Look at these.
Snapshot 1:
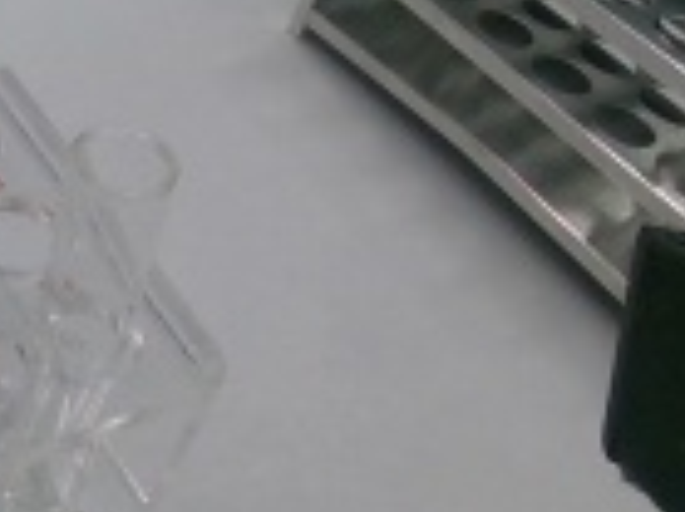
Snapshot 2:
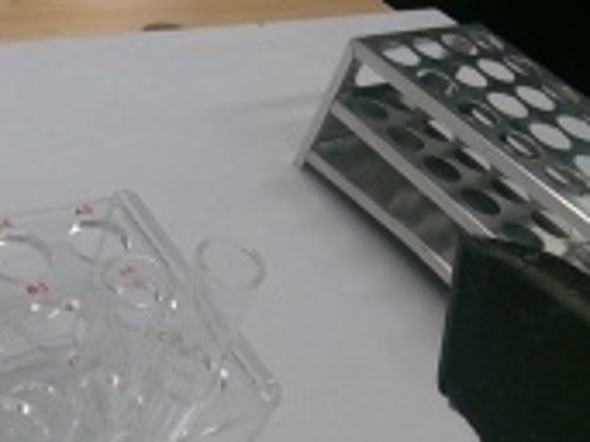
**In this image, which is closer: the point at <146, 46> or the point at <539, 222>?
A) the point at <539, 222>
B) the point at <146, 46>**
A

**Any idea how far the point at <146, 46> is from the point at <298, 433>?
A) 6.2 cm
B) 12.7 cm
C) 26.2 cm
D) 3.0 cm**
C

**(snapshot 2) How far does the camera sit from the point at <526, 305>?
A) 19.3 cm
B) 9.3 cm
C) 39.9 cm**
B

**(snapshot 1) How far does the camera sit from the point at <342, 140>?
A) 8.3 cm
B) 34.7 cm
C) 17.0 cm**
B

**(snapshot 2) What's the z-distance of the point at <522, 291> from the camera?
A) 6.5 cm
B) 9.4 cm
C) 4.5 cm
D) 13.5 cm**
B

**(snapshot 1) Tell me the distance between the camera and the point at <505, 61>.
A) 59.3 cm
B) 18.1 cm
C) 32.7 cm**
C

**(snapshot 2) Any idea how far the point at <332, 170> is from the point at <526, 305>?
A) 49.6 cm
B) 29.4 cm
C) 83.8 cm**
B

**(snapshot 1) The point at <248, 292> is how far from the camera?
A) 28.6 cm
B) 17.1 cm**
A

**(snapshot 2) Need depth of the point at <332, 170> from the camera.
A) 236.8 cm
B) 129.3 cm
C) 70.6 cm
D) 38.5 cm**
D

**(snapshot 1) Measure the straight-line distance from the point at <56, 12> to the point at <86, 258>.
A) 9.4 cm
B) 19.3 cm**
B

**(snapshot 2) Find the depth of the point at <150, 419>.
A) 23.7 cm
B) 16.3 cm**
B

